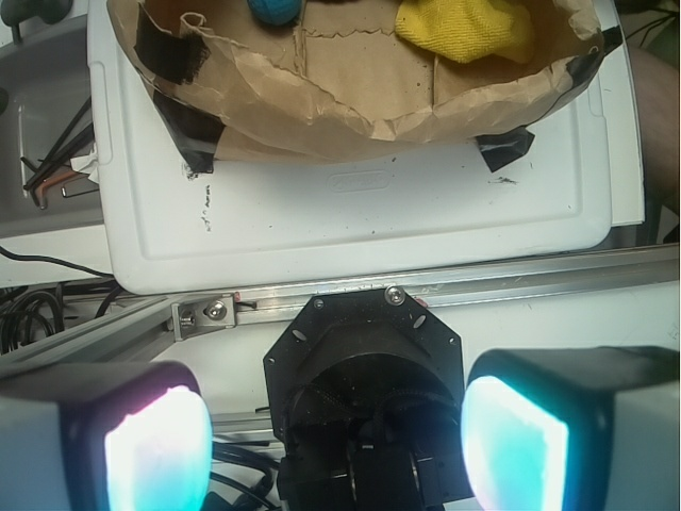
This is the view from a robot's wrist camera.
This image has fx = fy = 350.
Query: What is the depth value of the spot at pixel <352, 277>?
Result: 0.280 m
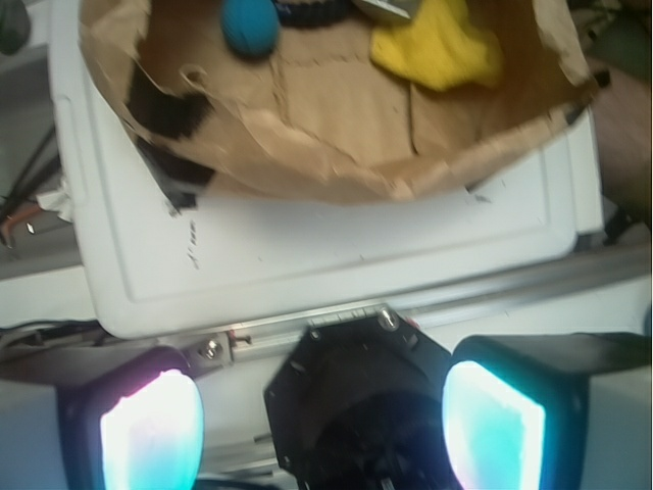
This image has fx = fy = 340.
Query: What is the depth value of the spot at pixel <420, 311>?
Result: 0.266 m
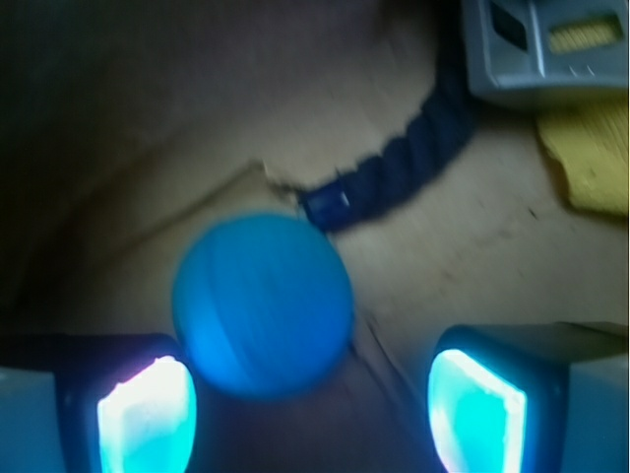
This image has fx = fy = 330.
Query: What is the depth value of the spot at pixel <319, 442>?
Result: 0.103 m
